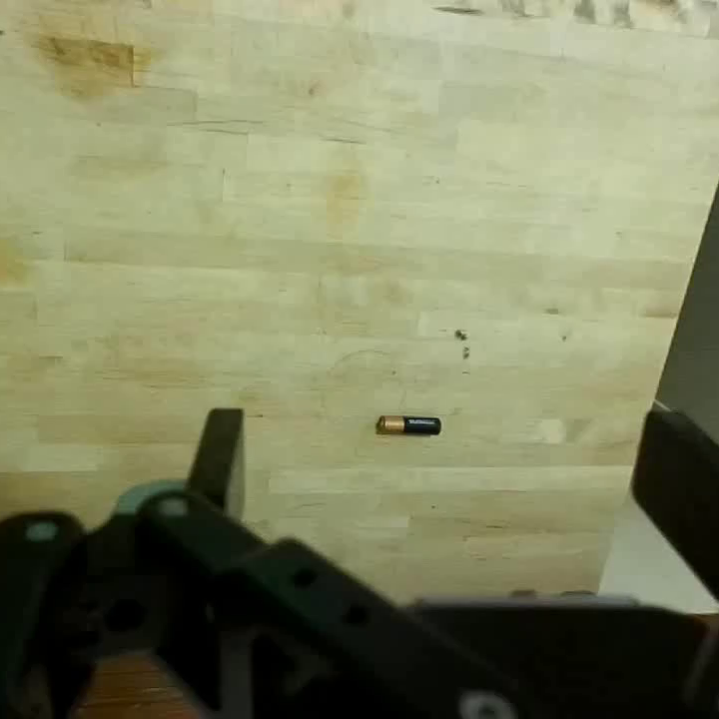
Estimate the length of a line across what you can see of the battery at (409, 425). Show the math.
True size ≈ 5.6 cm
Edges: (375, 424), (441, 427)
Size in the image = √((441 - 375)² + (427 - 424)²) = 66 px
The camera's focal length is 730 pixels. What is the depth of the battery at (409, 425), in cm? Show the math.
Distance = focal length · true size / size in the image = 730 · 5.6 / 66 = 61.9 cm
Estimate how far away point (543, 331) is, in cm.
59.0
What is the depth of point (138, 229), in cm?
50.0
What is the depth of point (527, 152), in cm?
53.0
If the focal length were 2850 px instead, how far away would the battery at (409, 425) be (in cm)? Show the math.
Distance = focal length · true size / size in the image = 2850 · 5.6 / 66 = 241.8 cm
